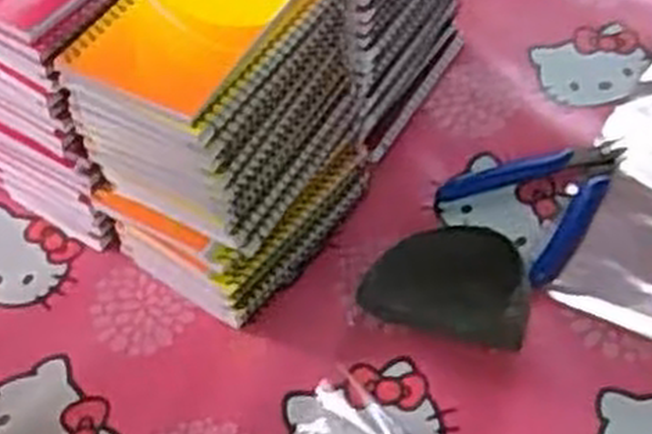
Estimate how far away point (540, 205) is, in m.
0.62
